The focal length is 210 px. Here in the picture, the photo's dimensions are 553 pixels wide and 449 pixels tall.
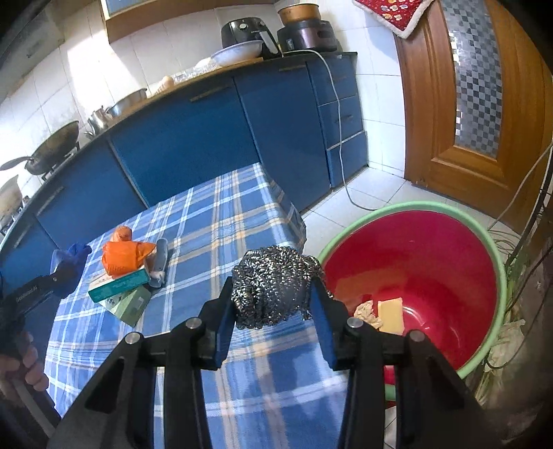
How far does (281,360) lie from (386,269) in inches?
10.89

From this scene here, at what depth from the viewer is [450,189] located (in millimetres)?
849

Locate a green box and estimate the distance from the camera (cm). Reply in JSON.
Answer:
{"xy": [131, 304], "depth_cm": 20.7}

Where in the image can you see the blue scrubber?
(69,263)

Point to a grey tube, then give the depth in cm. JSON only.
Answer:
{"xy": [160, 263], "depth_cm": 26.6}

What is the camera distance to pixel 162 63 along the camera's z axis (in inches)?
29.80

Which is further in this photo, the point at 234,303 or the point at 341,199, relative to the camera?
the point at 341,199

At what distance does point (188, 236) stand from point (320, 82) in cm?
94.3

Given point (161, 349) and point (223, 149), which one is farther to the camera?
point (223, 149)

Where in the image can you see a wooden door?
(467, 104)

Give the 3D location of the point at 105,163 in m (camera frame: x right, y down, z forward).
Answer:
(-0.523, -0.201, 0.483)

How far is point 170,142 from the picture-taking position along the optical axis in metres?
0.590

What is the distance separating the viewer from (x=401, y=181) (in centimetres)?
112.3

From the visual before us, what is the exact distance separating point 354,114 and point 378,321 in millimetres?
1128

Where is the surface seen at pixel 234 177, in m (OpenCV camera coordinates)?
(-0.082, -0.105, 0.420)

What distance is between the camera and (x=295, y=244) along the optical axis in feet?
0.809

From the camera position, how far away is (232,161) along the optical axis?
759 millimetres

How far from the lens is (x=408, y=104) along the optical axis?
0.776 meters

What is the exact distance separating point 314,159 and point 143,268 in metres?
0.953

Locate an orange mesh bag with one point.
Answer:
(124, 256)

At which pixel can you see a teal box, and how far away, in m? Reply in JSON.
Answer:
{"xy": [119, 285], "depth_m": 0.202}

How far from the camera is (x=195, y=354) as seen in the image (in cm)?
6.2

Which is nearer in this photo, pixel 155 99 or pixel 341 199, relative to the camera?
pixel 155 99
